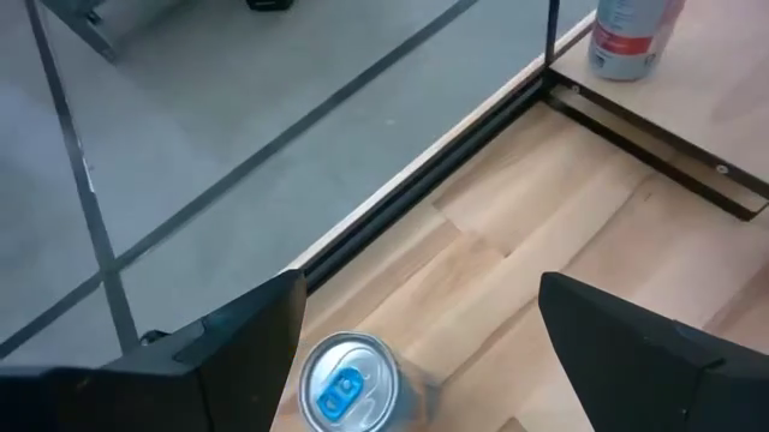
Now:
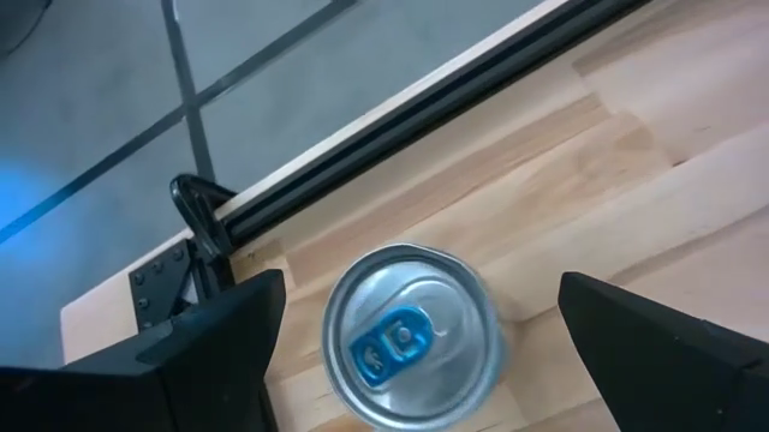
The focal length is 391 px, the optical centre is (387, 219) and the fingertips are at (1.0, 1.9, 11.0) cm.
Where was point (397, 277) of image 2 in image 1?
[339, 352]
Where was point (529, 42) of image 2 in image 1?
[403, 192]
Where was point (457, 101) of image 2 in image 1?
[362, 238]
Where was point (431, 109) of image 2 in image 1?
[347, 246]
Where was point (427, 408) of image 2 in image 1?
[365, 425]
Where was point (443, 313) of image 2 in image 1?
[366, 366]
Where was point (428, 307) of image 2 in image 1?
[357, 364]
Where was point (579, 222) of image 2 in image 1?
[458, 306]
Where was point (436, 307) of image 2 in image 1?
[362, 363]
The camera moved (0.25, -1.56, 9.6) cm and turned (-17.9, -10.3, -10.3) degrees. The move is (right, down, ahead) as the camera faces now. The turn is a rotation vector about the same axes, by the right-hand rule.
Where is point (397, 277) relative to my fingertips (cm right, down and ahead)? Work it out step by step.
In image 1: (339, 352)
Lens distortion: small
Corrected for the turn = (339, 352) rotated by (17.9, 10.3, 10.3) degrees = (399, 221)
Disparity in y = 221 − 277 = -56 px
Pixels from centre = 221 − 219 = 2 px
Depth = (focal length × move down − pixels from centre × move ahead) / disparity = (391 × (-1.56) − 2 × 9.6) / (-56) = (-609.96 − 19.2) / (-56) = -629.16 / (-56) = 11.2 cm
Right of the camera = (x − centre x) × depth / focal length = (397 − 387) × 11.2 / 391 = 0.3 cm
Down from the camera = (y − centre y) × depth / focal length = (277 − 219) × 11.2 / 391 = 1.7 cm
From the fingertips = (right, down, depth) − fingertips = (0.3, 1.7, 11.2) − (1.0, 1.9, 11.0) = (-0.7, -0.2, 0.2) cm
If I closed now, would that point be between the fingertips? yes
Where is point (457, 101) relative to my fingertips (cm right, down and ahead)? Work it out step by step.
In image 1: (362, 238)
Lens distortion: small
Corrected for the turn = (362, 238) rotated by (17.9, 10.3, 10.3) degrees = (441, 115)
Disparity in x = 441 − 457 = -16 px
Pixels from centre = 441 − 387 = 54 px
Depth = (focal length × move right − pixels from centre × move ahead) / disparity = (391 × 0.25 − 54 × 9.6) / (-16) = (97.75 − 518.4) / (-16) = -420.65 / (-16) = 26.3 cm
Right of the camera = (x − centre x) × depth / focal length = (457 − 387) × 26.3 / 391 = 4.7 cm
Down from the camera = (y − centre y) × depth / focal length = (101 − 219) × 26.3 / 391 = -7.9 cm
From the fingertips = (right, down, depth) − fingertips = (4.7, -7.9, 26.3) − (1.0, 1.9, 11.0) = (3.7, -9.8, 15.3) cm
If I closed now, would that point be between the fingertips? no
